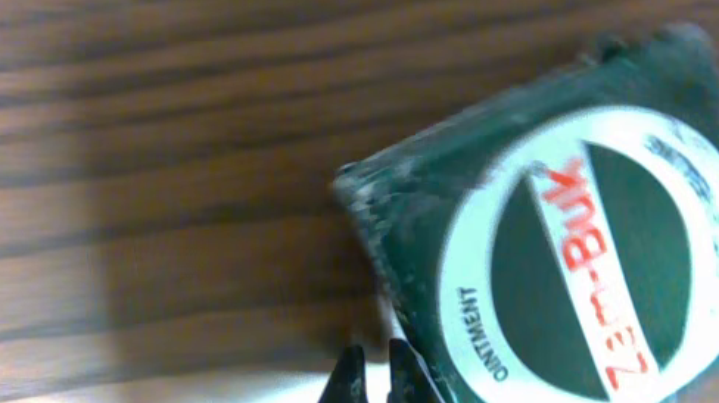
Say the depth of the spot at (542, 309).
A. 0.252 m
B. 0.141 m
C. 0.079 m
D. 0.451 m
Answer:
C.
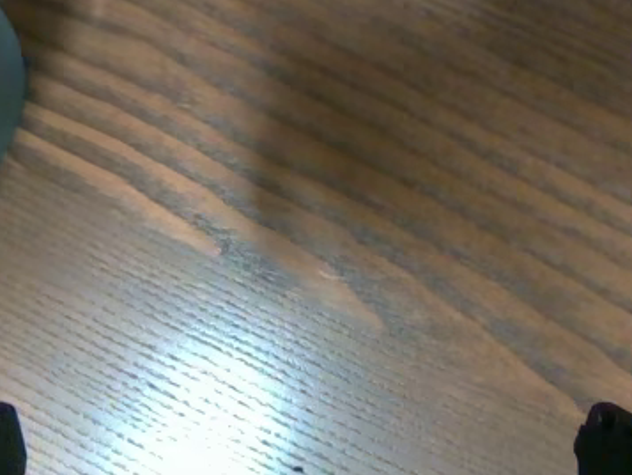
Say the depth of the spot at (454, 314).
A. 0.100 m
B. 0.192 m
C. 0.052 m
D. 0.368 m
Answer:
B.
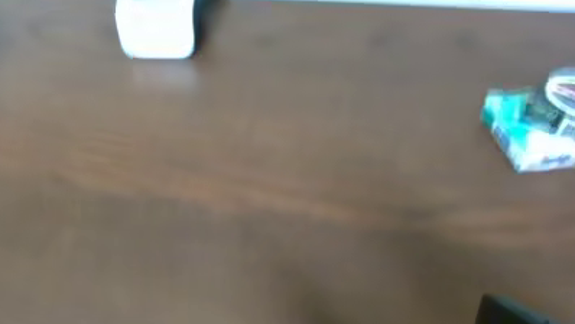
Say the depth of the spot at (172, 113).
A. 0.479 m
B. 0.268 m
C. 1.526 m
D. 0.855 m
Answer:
A.
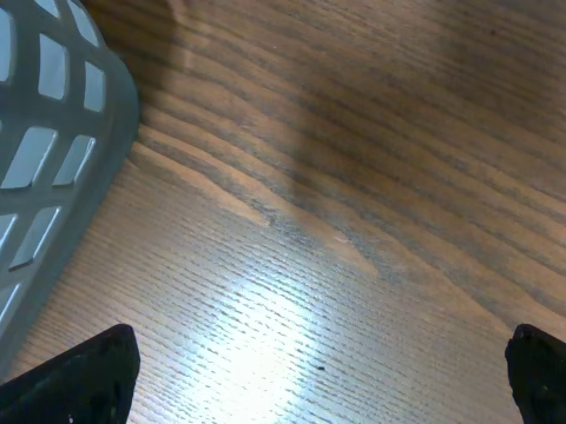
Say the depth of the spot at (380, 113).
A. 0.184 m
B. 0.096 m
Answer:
A.
